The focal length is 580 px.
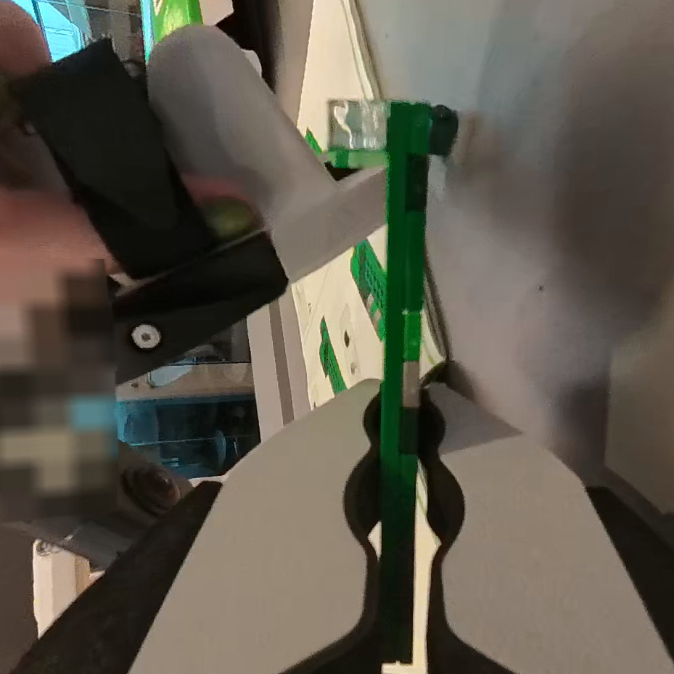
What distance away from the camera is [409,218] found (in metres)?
0.098

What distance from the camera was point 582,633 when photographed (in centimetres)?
6.4

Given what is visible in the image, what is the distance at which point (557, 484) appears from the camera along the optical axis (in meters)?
0.090

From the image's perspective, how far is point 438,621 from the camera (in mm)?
67

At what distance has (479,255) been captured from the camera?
0.527 ft

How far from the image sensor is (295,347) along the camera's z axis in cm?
41.0

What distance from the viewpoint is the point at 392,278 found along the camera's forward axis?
0.098 m

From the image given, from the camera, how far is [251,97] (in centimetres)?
15.2
